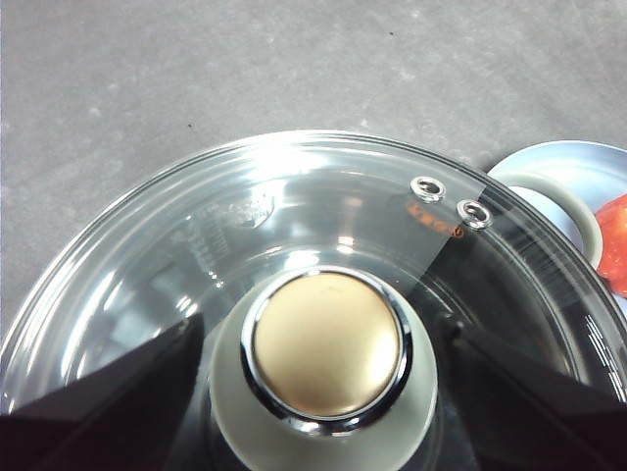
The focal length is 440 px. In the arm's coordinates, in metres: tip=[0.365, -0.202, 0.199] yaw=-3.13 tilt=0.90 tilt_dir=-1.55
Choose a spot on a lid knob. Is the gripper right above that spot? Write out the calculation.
Lid knob: at (326, 343)
Spot straight below the gripper: (320, 326)
Error right in the picture ≈ 0.001 m
Error up in the picture ≈ -0.008 m
Picture right, in the arm's axes = (cos(yaw), sin(yaw)) = (cos(-3.13), sin(-3.13)) = (-1.000, -0.012)
Picture up, in the arm's axes = (-sin(yaw), cos(yaw)) = (0.012, -1.000)
Move = error right × picture right + error up × picture up = 0.001 × (-1.000, -0.012) + (-0.008) × (0.012, -1.000) = (-0.001, 0.008) m
Target = tip + move = (0.365, -0.202) + (-0.001, 0.008) = (0.364, -0.194) m
Length of the move = √((-0.001)² + 0.008²) = 0.008 m
Lined up (within 0.02 m)? 0.008 < 0.02, so yes
